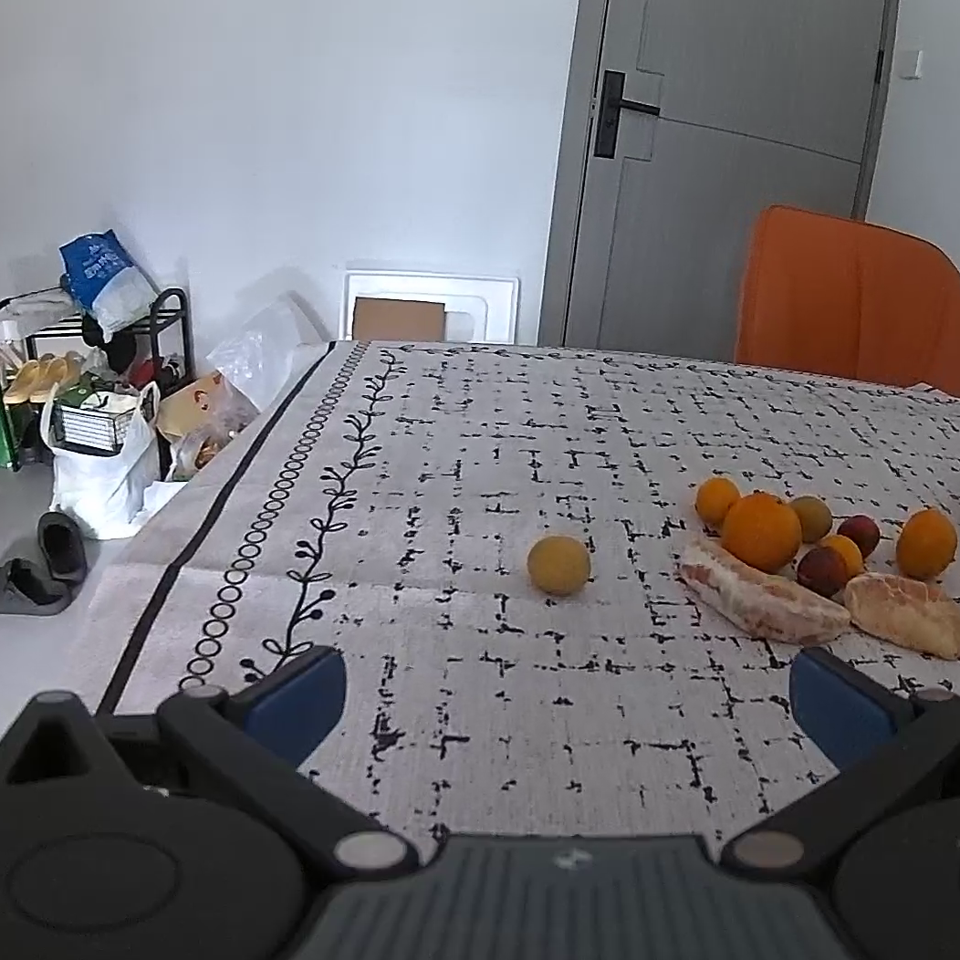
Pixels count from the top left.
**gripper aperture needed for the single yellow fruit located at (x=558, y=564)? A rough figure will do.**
roughly 0.03 m

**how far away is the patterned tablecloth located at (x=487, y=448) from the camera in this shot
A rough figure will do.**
roughly 0.42 m

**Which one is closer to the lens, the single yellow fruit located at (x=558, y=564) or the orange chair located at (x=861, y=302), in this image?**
the single yellow fruit

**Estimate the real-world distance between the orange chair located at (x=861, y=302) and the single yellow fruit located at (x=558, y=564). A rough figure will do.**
roughly 0.82 m

